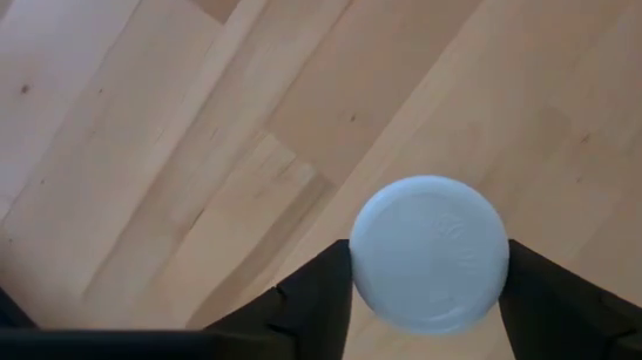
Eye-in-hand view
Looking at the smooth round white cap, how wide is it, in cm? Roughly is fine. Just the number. 4
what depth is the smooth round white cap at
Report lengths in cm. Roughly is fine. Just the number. 9
